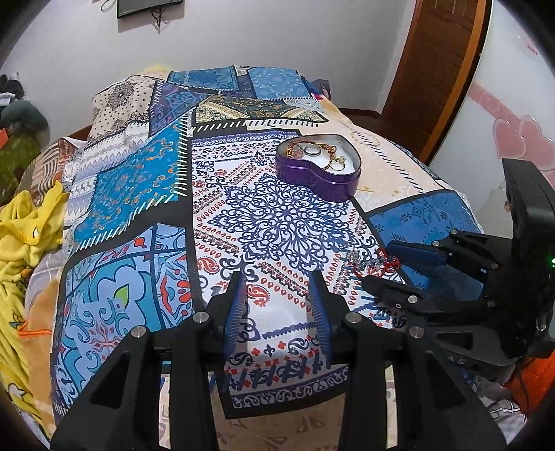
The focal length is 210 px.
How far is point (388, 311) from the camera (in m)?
0.141
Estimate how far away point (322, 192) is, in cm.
22.1
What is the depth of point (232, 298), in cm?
9.3
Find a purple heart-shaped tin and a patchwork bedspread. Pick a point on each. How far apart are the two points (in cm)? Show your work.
Purple heart-shaped tin: at (320, 170), depth ≈ 20.6 cm
Patchwork bedspread: at (145, 180), depth ≈ 20.7 cm
Gap across the image ≈ 19.4 cm
Depth gap = 20.7 − 20.6 = 0.1 cm
Total distance = √(gap across the image² + depth gap²) = √(19.4² + 0.1²) = 19.4 cm
